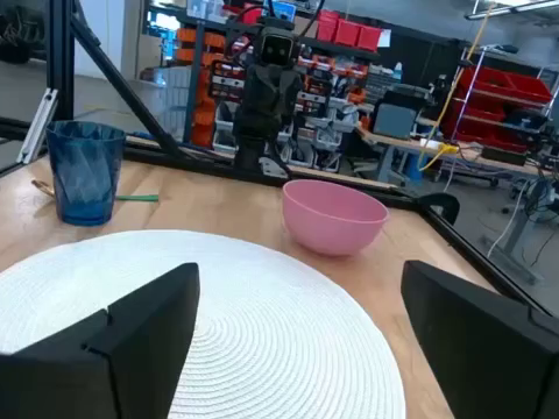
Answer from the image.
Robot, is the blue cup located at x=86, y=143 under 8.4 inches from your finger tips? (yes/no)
No.
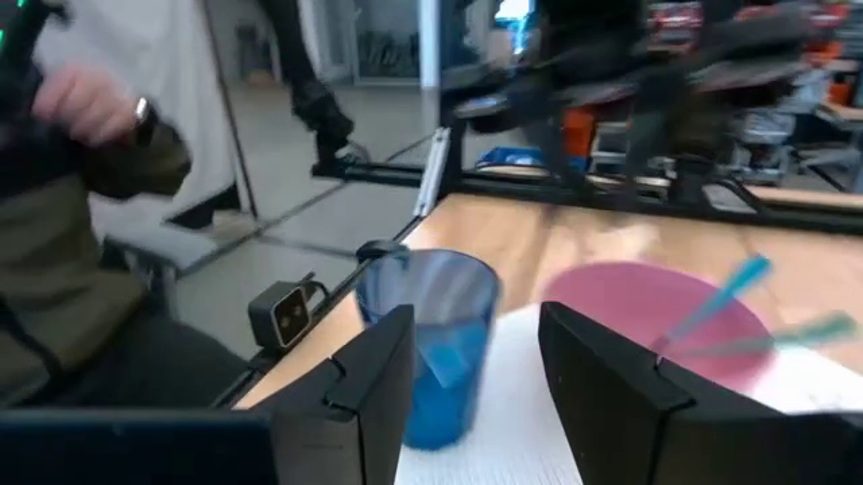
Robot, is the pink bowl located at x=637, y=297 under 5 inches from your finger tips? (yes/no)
No.
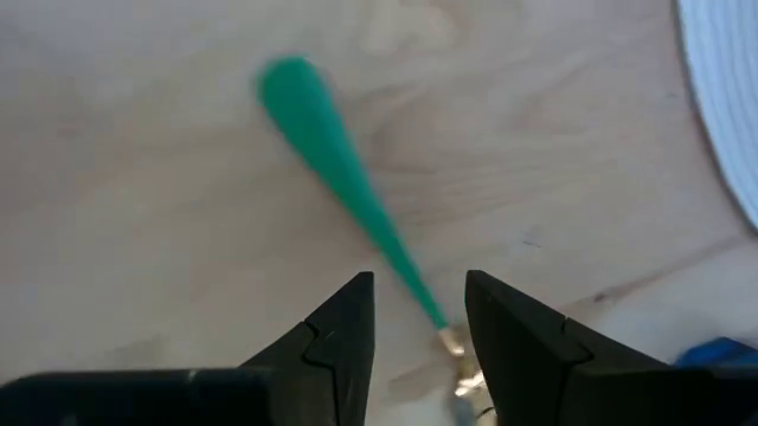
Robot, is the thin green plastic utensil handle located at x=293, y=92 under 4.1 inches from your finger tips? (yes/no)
Yes.
